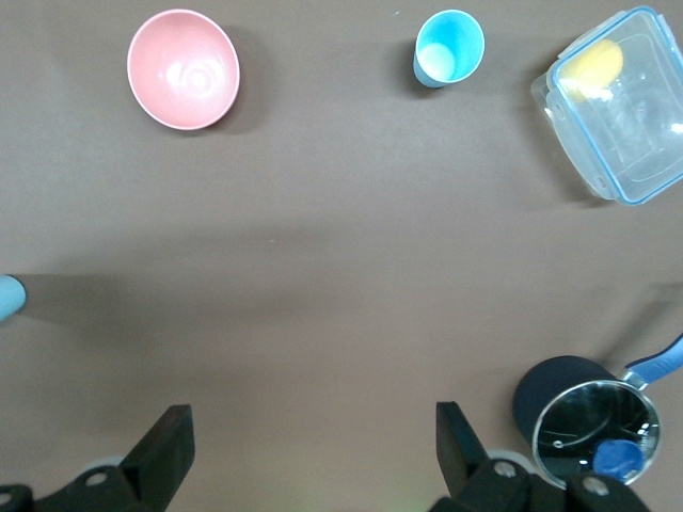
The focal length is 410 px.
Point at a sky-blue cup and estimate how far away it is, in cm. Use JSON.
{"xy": [449, 47], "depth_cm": 52.1}
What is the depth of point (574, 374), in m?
0.57
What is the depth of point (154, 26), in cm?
48.1
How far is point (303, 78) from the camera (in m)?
0.54
